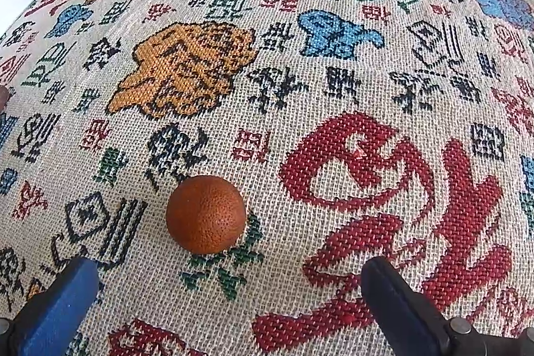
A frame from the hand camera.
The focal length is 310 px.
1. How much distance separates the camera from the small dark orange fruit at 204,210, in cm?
11.3 cm
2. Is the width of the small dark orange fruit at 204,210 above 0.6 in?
Yes
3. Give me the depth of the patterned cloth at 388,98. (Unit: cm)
14.5 cm
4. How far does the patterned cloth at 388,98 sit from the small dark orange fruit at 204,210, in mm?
110 mm
